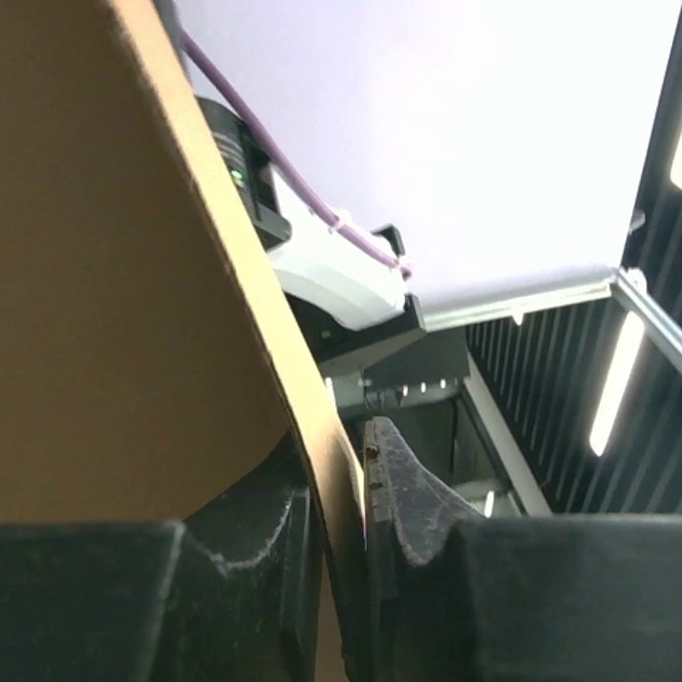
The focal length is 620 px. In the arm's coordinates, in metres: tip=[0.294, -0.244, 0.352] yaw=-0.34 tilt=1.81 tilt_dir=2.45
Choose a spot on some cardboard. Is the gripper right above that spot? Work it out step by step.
Cardboard: pixel (31, 358)
Where the gripper would land: (121, 474)
Gap right in the image ≈ -0.030 m
Gap up in the image ≈ -0.009 m, ignoring height (the point only appears above the landing spot because of the viewpoint)
Image right, in the arm's axes = (cos(yaw), sin(yaw)) = (cos(-0.34), sin(-0.34)) = (0.943, -0.333)
Image up, in the arm's axes = (-sin(yaw), cos(yaw)) = (0.333, 0.943)
Move = gap right · image right + gap up · image up = -0.030 · (0.943, -0.333) + (-0.009) · (0.333, 0.943) = (-0.031, 0.002) m
Target = tip + move = (0.294, -0.244) + (-0.031, 0.002) = (0.263, -0.242) m
Distance to move = √((-0.031)² + 0.002²) = 0.031 m
Lined up (within 0.02 m)? 0.031 ≥ 0.02, so no
